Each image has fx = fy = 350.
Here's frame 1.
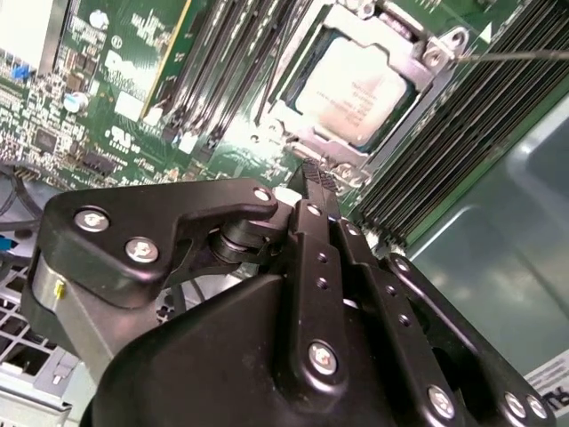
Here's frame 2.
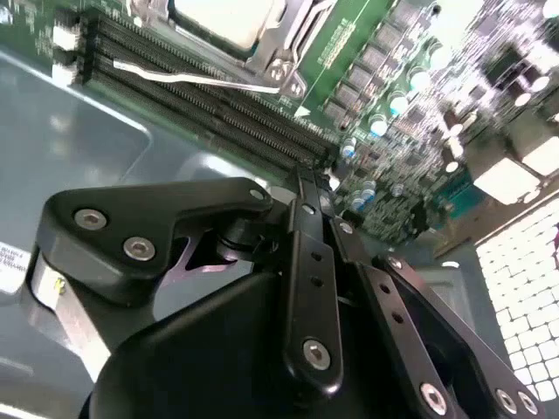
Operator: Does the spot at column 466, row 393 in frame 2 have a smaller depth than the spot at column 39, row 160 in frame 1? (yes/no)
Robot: Yes.
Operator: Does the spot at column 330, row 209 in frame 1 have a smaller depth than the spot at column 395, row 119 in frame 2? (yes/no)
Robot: Yes.
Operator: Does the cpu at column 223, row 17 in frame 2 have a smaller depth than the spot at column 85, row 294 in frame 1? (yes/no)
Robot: No.
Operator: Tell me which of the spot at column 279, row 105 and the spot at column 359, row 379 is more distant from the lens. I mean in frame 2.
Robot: The spot at column 279, row 105.
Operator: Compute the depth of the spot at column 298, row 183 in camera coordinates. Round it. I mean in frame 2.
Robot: 0.14 metres.
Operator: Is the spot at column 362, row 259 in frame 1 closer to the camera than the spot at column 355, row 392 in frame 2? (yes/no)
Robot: No.
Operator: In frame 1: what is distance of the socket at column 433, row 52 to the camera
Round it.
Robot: 0.16 metres.
